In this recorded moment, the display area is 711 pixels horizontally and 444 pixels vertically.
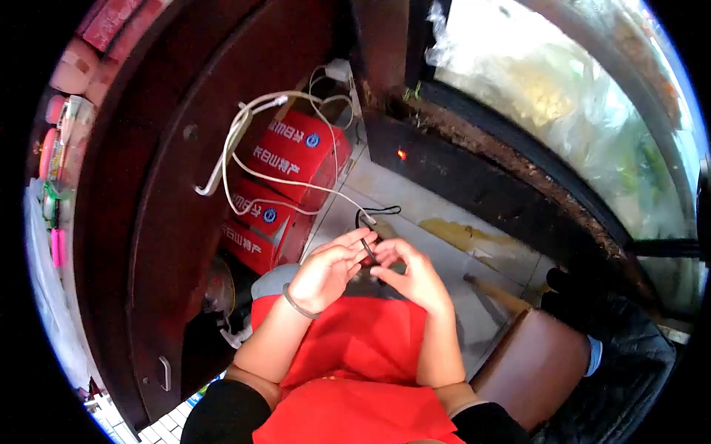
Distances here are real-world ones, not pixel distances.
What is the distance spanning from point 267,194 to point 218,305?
35.2 centimetres

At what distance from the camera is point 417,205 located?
0.726m

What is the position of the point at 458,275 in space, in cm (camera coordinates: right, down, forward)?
(31.9, 23.5, 75.0)

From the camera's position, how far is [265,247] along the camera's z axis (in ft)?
1.877

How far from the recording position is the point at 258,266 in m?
0.574

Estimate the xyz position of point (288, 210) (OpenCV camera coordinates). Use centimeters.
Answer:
(-21.7, -0.1, 58.0)

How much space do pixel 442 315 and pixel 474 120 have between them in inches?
12.20

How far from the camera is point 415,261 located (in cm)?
31.4

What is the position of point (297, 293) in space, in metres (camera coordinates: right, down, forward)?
(-0.087, 0.100, 0.252)

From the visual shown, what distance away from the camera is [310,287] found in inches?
10.11

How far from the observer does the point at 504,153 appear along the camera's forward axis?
13.45 inches

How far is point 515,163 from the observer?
13.46 inches

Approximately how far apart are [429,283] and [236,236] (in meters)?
0.547

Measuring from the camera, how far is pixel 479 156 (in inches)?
15.68

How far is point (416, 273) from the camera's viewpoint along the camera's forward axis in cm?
30.6
